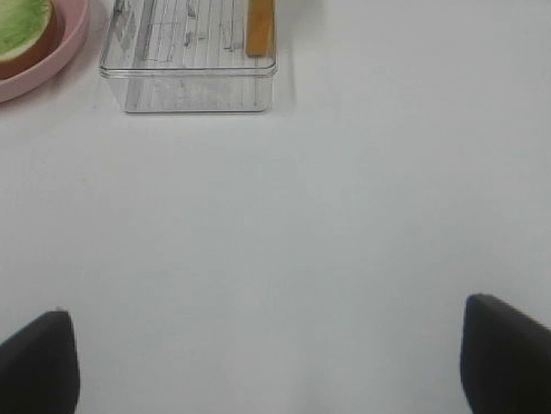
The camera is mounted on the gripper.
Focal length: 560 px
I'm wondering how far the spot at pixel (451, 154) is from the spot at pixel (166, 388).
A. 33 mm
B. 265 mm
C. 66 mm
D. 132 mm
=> B
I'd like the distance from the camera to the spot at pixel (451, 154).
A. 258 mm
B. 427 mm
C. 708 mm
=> B
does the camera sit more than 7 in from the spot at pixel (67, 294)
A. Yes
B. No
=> A
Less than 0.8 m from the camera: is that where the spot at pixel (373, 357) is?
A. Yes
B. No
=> A
